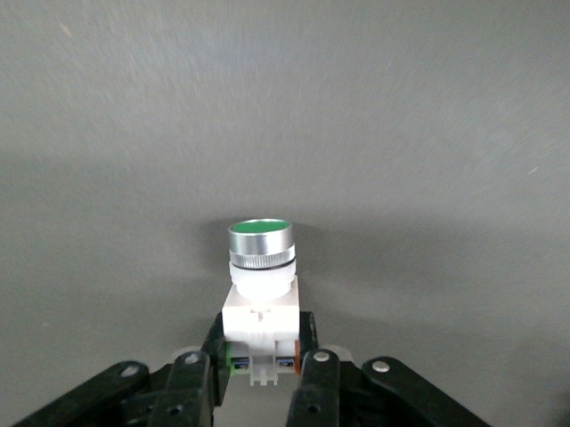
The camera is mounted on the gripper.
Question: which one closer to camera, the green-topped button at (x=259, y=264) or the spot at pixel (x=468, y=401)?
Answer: The green-topped button at (x=259, y=264)

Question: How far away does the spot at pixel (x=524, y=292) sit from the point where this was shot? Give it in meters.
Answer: 0.181 meters

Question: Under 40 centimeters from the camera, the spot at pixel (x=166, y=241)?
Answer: Yes

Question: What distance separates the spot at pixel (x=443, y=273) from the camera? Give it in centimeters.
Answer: 17.8 centimeters

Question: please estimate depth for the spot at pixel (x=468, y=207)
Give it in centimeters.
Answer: 17.1 centimeters

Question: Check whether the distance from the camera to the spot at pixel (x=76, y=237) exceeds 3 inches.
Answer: Yes

